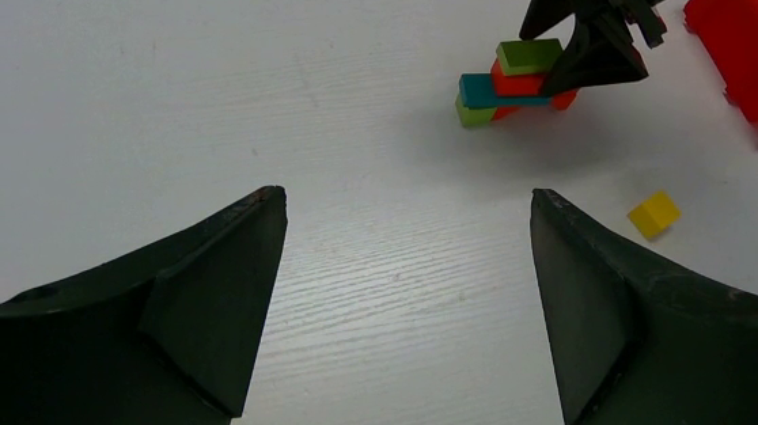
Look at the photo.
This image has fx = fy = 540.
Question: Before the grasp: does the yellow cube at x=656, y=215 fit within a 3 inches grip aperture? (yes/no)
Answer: yes

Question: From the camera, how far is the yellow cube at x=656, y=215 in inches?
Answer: 16.3 inches

